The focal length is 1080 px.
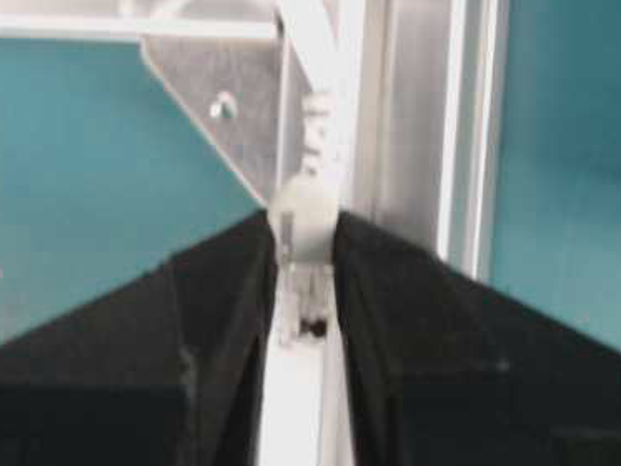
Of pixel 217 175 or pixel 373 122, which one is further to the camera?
pixel 217 175

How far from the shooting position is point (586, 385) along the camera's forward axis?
0.09m

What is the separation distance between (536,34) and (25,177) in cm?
10.4

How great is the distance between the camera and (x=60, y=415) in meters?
0.08

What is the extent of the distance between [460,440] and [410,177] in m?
0.09

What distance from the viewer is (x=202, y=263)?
0.12 metres

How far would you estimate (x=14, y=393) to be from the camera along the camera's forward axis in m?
0.08

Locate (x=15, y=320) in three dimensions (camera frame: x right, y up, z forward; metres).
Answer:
(-0.060, -0.018, 0.221)

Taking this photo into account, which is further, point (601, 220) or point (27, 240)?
point (27, 240)

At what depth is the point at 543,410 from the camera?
3.24 inches

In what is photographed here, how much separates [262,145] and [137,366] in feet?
0.28

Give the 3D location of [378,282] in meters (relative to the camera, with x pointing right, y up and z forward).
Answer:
(0.007, -0.005, 0.115)

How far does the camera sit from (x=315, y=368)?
163 mm

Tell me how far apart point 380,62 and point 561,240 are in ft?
0.14

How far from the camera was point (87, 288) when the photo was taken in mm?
214

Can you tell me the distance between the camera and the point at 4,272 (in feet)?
0.72

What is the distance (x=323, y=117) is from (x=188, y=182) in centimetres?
5.1

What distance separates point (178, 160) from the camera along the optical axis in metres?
0.20

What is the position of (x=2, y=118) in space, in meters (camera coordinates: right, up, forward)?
(-0.062, 0.023, 0.216)

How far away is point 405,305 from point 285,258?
0.178 feet
